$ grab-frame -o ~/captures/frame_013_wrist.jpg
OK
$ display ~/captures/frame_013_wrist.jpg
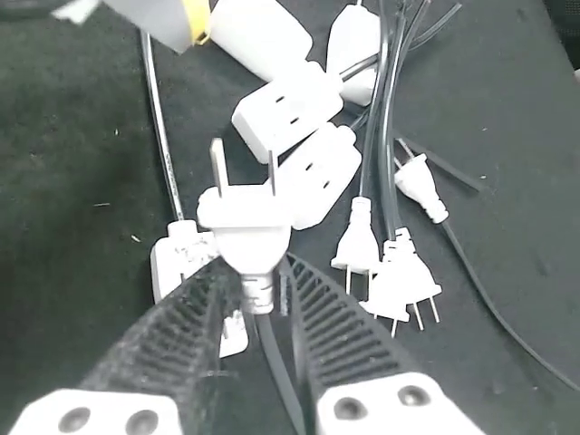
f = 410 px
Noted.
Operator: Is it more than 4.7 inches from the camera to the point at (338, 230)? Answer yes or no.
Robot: Yes.
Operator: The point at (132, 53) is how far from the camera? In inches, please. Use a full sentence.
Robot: The camera depth at the point at (132, 53) is 7.4 inches.
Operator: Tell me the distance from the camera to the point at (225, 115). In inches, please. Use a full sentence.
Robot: The estimated depth of the point at (225, 115) from the camera is 7.8 inches.
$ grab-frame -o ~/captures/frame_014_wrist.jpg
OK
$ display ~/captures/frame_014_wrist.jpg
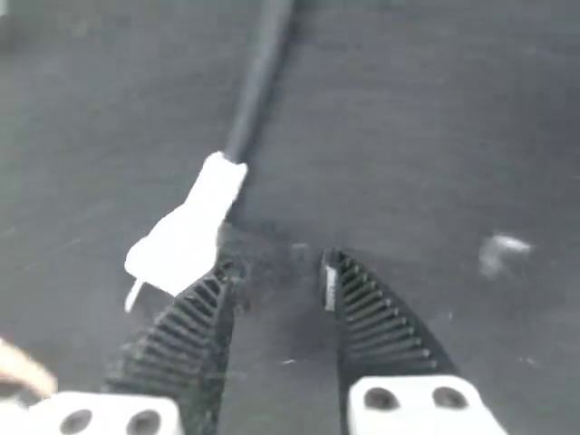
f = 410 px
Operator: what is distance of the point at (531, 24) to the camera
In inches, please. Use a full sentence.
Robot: In camera coordinates, the point at (531, 24) has a depth of 3.6 inches.
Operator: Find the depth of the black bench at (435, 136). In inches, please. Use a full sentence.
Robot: The distance between the camera and the black bench at (435, 136) comes out to 4.1 inches.
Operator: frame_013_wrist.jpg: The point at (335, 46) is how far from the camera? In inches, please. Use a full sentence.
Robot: The photo places the point at (335, 46) at a depth of 9.0 inches.
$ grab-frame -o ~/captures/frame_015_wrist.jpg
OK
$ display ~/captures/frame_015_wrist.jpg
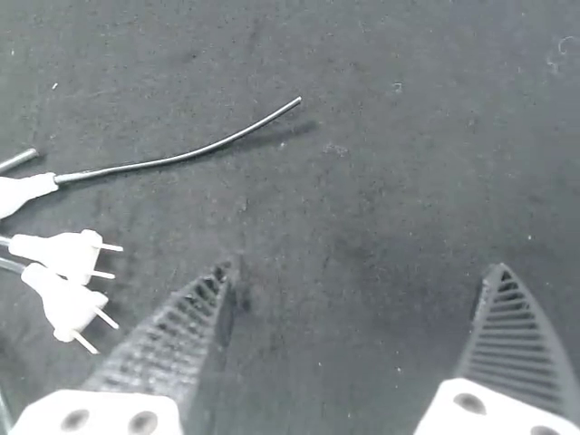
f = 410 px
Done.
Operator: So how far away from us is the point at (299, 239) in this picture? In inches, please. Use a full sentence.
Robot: The estimated depth of the point at (299, 239) from the camera is 7.5 inches.
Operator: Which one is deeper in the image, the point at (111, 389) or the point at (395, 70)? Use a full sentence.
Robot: Between the point at (111, 389) and the point at (395, 70), the one that lies farther from the camera is the point at (395, 70).
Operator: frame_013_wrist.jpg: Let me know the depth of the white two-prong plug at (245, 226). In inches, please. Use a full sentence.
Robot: The camera depth at the white two-prong plug at (245, 226) is 4.3 inches.
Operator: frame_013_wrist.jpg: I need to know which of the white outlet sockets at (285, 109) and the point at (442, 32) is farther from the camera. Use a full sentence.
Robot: Of the white outlet sockets at (285, 109) and the point at (442, 32), the more distant from the viewpoint is the point at (442, 32).
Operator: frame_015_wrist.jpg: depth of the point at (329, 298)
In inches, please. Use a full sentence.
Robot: The estimated depth of the point at (329, 298) from the camera is 7.2 inches.
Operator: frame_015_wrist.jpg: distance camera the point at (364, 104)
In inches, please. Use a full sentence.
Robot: The distance between the camera and the point at (364, 104) comes out to 8.2 inches.
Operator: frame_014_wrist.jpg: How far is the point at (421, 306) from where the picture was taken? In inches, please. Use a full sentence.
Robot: Along the camera's viewing axis, the point at (421, 306) is 5.0 inches out.
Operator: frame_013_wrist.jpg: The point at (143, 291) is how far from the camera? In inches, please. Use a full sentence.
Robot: The range from the camera to the point at (143, 291) is 6.5 inches.
